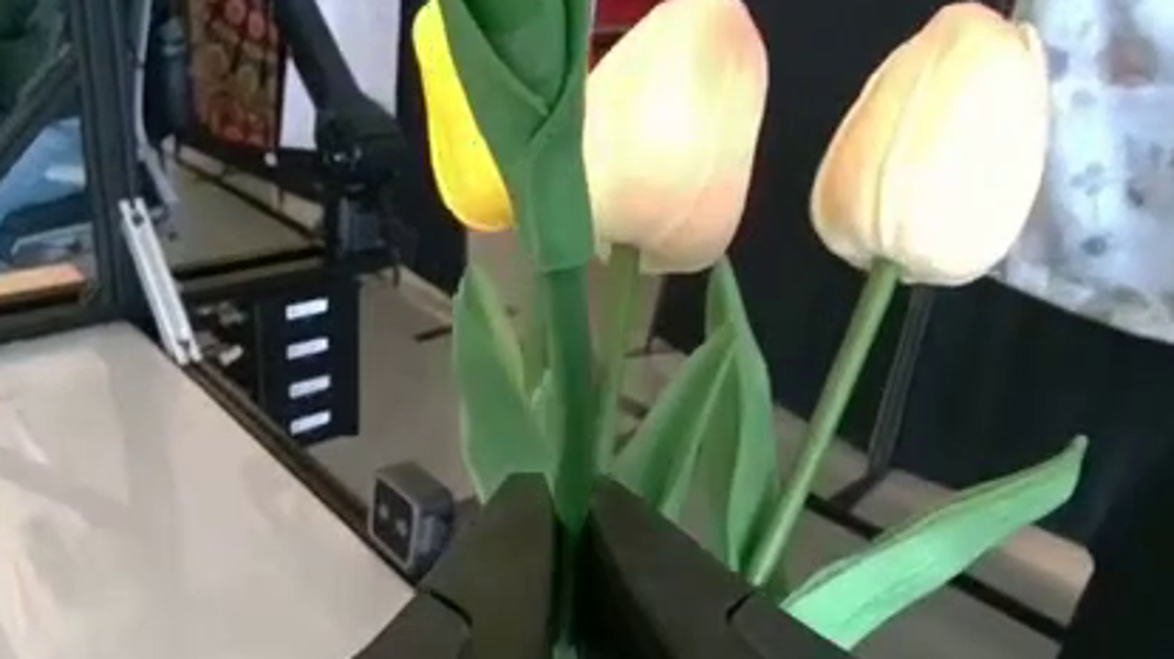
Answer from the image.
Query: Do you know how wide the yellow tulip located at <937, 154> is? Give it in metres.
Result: 0.032
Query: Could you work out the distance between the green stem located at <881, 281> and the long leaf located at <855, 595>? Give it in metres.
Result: 0.054
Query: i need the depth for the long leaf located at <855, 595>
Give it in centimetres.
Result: 15.7
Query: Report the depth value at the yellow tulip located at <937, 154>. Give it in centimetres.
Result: 14.3
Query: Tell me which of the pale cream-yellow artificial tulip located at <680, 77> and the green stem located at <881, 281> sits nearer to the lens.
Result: pale cream-yellow artificial tulip
